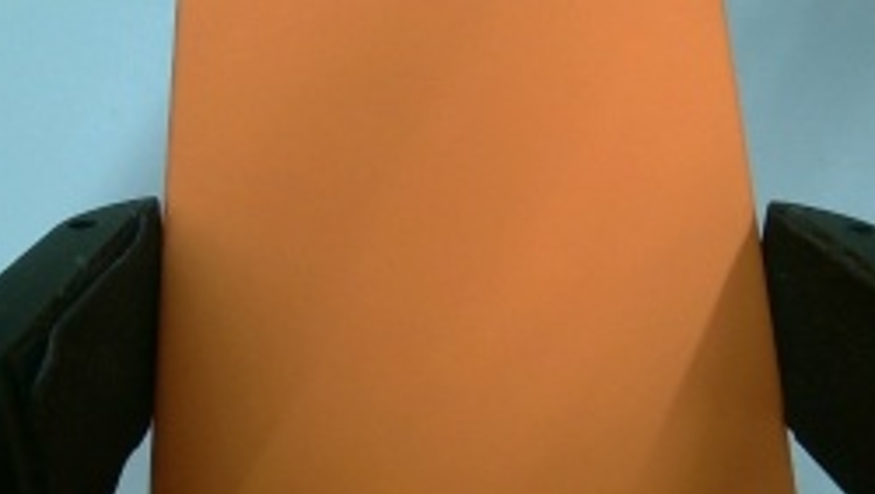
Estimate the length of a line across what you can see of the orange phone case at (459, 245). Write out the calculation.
Physical size: about 6.8 cm
Opposite edges: (169, 245), (754, 245)
Size in the image = 754 - 169 = 585 px
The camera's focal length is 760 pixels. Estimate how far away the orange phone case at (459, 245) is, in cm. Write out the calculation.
Distance from the camera = focal length * physical size / size in the image = 760 * 6.8 / 585 = 8.8 cm
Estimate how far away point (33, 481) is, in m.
0.065
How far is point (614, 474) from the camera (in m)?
0.083
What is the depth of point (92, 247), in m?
0.078
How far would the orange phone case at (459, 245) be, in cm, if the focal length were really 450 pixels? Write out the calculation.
Distance from the camera = focal length * physical size / size in the image = 450 * 6.8 / 585 = 5.2 cm
